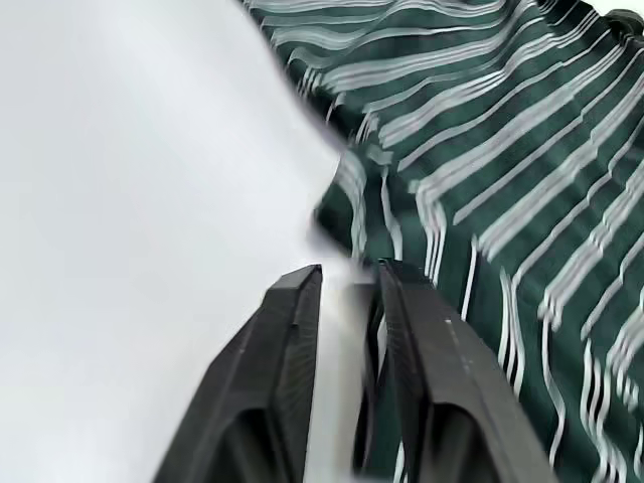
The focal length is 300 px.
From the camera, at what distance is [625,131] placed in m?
0.240

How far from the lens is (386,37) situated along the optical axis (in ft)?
0.678

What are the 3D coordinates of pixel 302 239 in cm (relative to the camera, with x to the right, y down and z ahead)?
(-1.4, -1.0, 14.9)

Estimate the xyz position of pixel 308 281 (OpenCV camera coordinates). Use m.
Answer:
(-0.006, 0.006, 0.081)

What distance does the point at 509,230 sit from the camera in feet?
0.570

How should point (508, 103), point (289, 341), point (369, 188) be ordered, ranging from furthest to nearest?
1. point (508, 103)
2. point (369, 188)
3. point (289, 341)

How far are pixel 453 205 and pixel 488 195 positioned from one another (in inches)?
1.13

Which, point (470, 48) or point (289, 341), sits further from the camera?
point (470, 48)

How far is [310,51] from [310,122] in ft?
0.166

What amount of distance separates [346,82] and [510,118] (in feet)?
0.378

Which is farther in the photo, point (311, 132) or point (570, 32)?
point (570, 32)

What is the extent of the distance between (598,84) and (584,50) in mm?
41

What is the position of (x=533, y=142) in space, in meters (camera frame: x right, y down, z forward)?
(0.135, -0.078, 0.204)

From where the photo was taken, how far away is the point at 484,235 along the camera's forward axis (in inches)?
6.55

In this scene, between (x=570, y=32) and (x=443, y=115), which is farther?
(x=570, y=32)

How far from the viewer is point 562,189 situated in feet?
0.646

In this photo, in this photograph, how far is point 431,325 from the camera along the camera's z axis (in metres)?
0.064

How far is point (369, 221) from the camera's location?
14.3 centimetres

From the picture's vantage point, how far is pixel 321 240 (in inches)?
5.85

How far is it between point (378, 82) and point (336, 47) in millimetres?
36

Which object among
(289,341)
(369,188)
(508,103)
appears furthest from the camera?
(508,103)

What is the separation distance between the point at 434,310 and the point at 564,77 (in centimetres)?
28.4

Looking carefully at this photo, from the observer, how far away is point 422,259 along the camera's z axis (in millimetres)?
138
